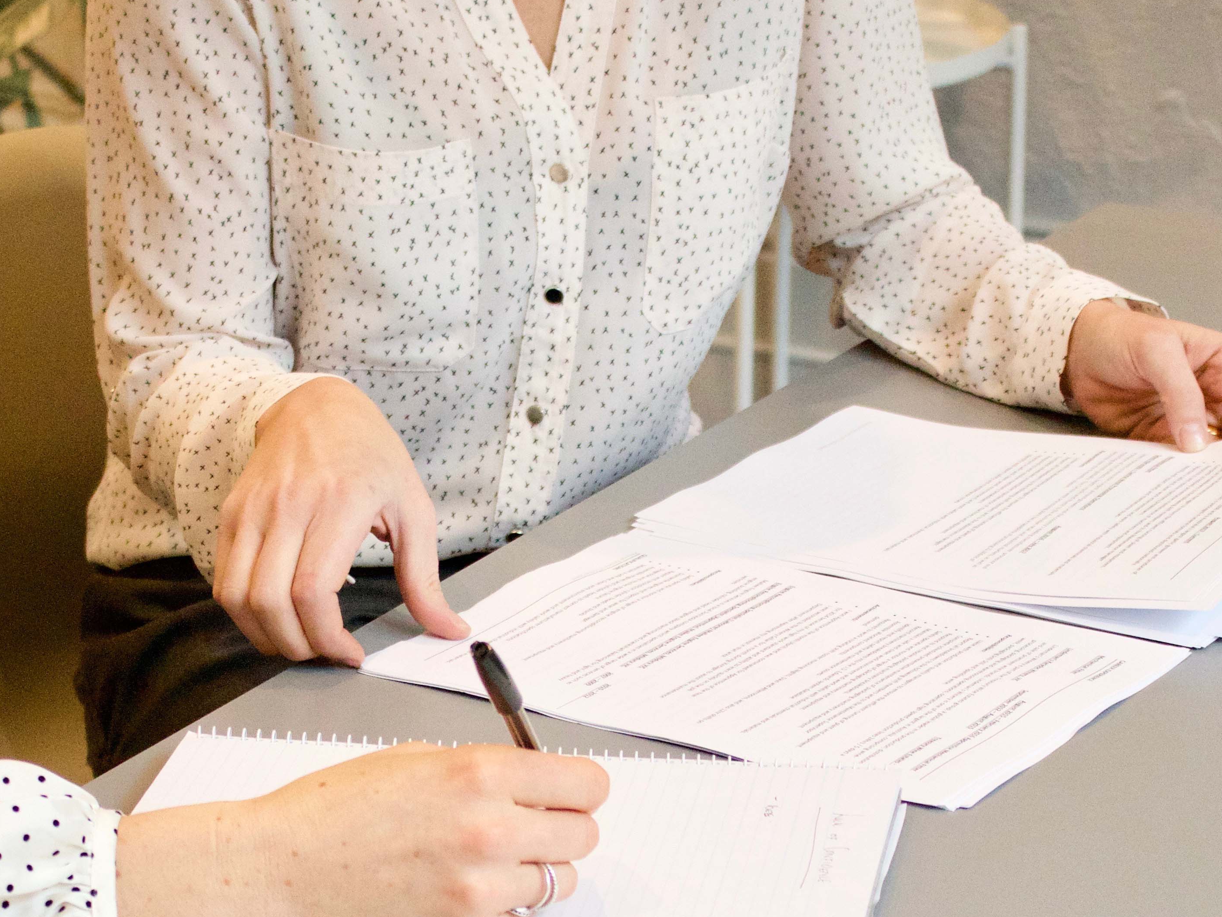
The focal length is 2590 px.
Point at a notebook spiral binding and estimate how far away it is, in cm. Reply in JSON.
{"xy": [443, 742], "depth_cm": 86.9}
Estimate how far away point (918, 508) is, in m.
1.043
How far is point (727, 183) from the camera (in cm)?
119.8
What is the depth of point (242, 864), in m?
0.751
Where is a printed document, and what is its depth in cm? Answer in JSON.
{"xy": [788, 667], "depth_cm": 90.5}
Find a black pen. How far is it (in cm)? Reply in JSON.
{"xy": [503, 693], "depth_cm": 76.5}
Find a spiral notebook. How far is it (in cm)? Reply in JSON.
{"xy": [636, 911], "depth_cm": 76.4}
